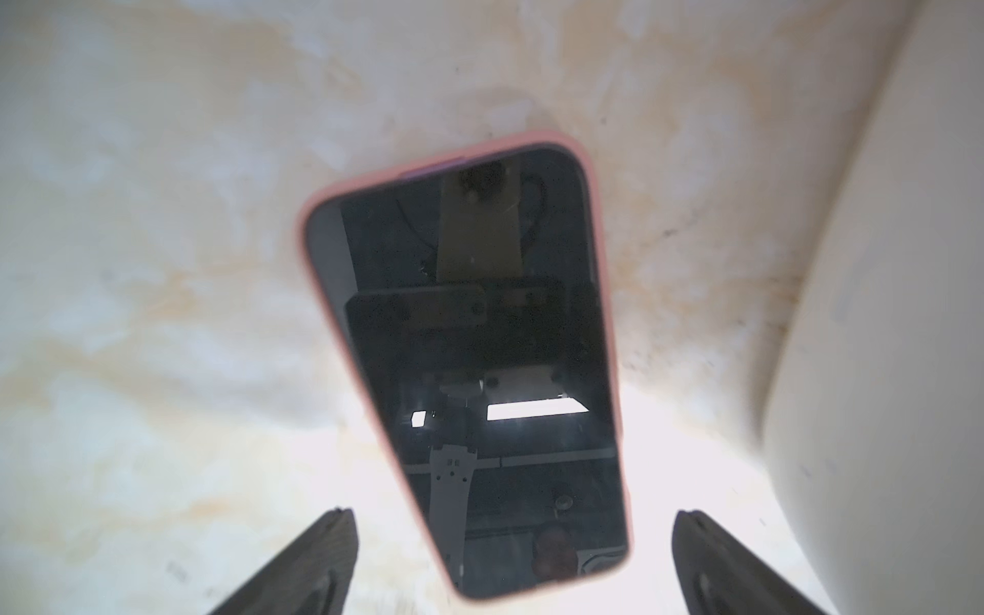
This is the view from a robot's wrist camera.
Where is the pink-cased phone vertically relative to where my hand is pointing, in the wrist camera image in m? Leave out the unit. Count up as positive. -> 0.083
what sideways move puts the gripper in line with the pink-cased phone in m? Leave out the unit. Positive means left. -> 0.011
How far should I advance the hand so its fingertips are level with the pink-cased phone in m? Leave out the unit. -> 0.030
